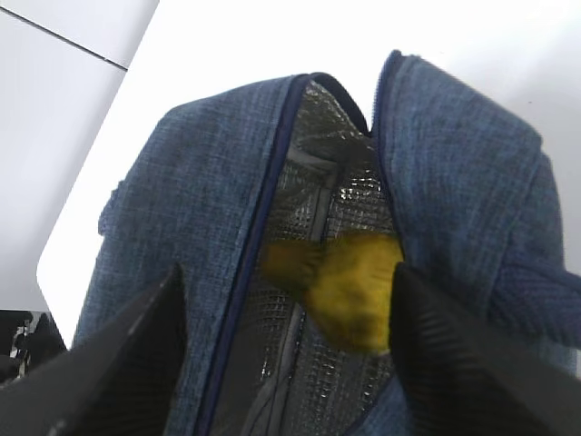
Q1. Find which of the spot at (482, 365) and the spot at (175, 29) lies farther from the camera.
A) the spot at (175, 29)
B) the spot at (482, 365)
A1. A)

Q2. I'd like the distance from the camera to the spot at (252, 14).
A) 1329 millimetres
B) 488 millimetres
C) 806 millimetres
A2. B)

Q3. Give me the depth of the spot at (452, 17).
A) 589 millimetres
B) 322 millimetres
A3. B)

